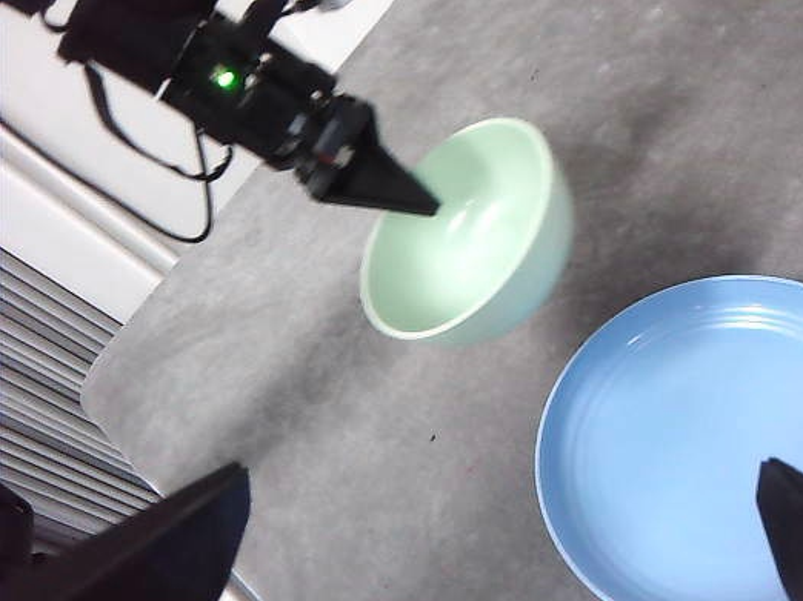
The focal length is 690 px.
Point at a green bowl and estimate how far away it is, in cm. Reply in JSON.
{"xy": [468, 242], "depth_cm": 44.2}
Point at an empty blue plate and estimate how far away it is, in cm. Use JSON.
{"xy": [737, 451], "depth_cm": 36.8}
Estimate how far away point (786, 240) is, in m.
0.43
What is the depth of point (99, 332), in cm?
138.0
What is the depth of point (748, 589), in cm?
32.8
